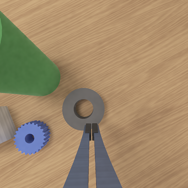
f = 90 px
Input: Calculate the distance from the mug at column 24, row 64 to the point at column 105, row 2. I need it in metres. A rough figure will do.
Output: ~0.21 metres.
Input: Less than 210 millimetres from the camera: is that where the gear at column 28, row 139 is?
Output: Yes.
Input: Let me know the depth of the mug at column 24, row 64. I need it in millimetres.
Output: ~80 millimetres.
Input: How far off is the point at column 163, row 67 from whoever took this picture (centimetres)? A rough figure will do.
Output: ~17 centimetres.
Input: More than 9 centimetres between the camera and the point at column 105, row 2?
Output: Yes.
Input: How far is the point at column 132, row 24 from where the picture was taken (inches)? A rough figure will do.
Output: ~7 inches.
